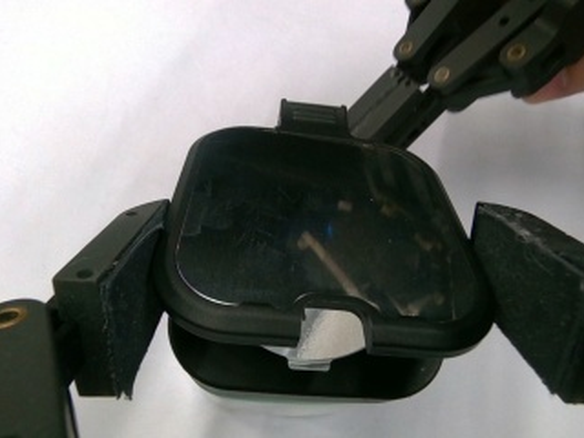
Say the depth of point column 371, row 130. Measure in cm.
Close to 15 cm.
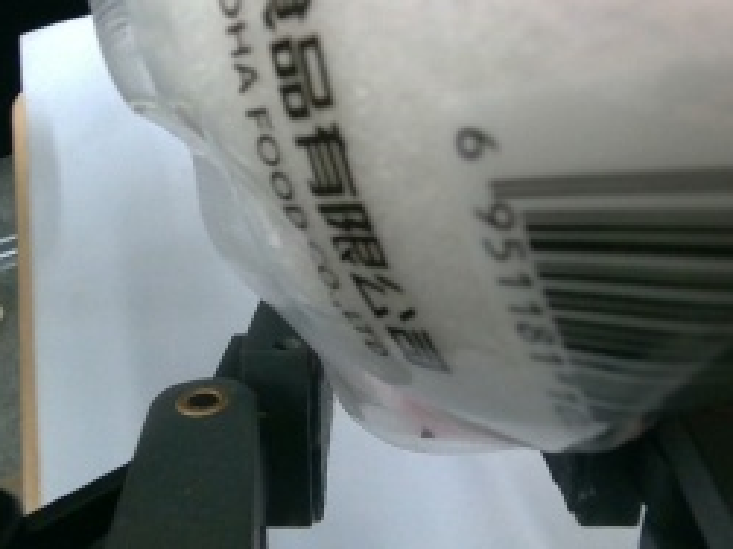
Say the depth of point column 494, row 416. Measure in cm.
Close to 6 cm.
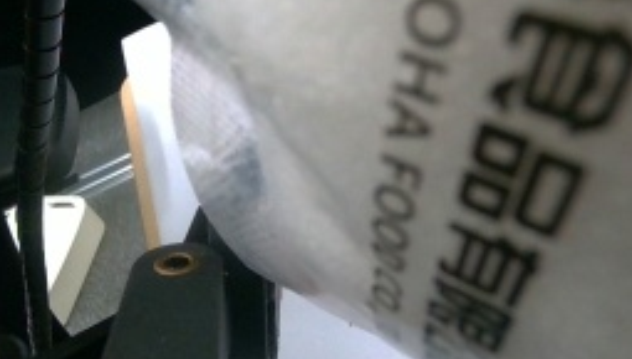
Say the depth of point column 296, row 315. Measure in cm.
Close to 23 cm.
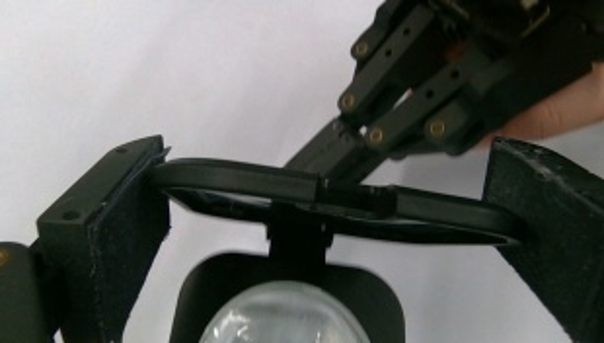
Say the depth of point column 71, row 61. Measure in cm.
Close to 26 cm.
